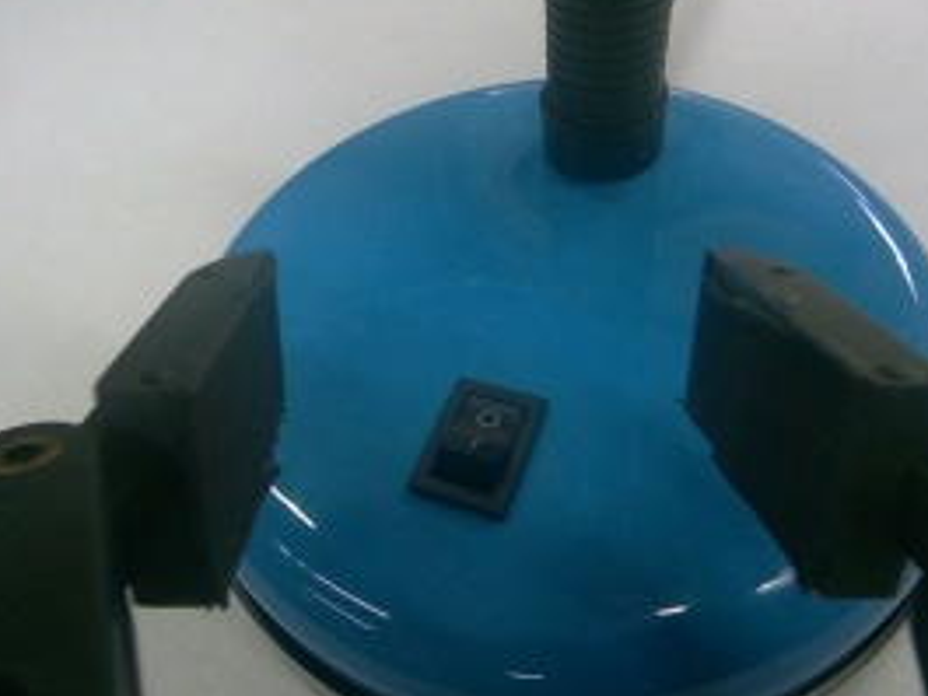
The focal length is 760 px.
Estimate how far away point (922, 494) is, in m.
0.069
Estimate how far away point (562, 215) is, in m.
0.145
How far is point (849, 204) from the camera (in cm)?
13.8
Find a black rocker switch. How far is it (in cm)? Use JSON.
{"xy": [478, 449], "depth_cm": 11.4}
